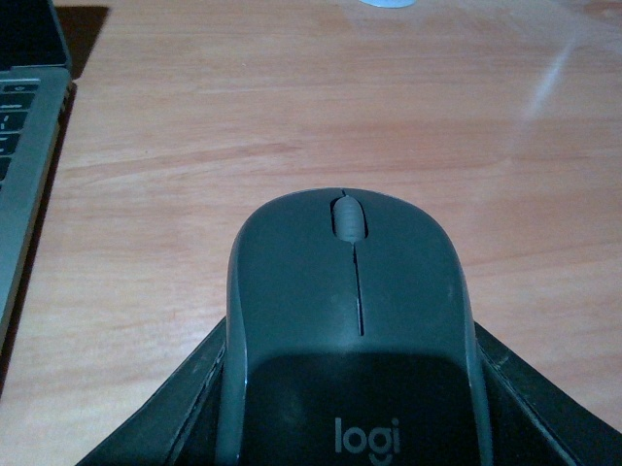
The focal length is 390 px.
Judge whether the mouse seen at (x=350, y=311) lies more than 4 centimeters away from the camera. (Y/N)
Y
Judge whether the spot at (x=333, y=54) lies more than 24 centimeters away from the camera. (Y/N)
Y
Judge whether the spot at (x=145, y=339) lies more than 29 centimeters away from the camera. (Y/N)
N
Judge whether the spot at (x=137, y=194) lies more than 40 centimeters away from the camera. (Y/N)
N
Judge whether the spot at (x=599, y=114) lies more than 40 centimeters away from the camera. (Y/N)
N
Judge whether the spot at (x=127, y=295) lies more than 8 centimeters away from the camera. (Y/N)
Y
